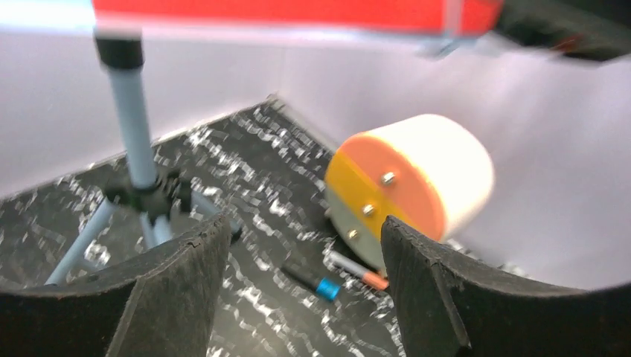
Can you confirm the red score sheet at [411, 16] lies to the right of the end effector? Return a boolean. True
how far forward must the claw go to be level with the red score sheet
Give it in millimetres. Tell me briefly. I'd say 95 millimeters.
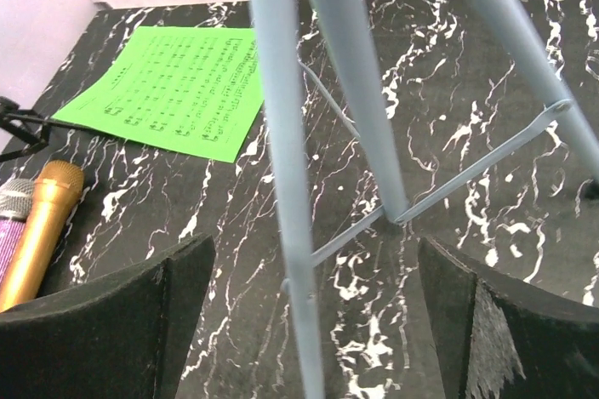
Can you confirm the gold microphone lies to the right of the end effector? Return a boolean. False
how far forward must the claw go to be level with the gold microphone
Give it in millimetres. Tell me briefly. I'd say 206 millimeters.
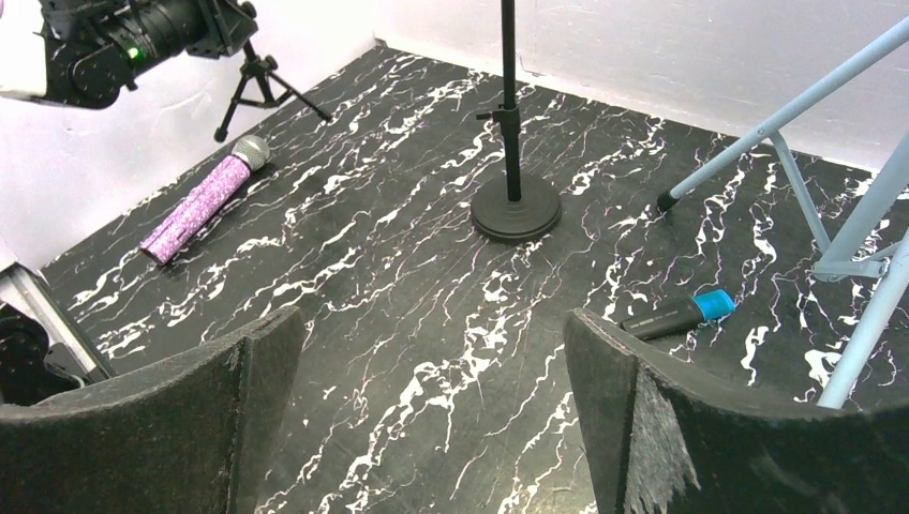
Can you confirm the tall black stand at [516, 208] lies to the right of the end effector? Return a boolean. True
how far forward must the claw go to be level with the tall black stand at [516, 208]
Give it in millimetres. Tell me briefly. I'd say 328 millimeters.
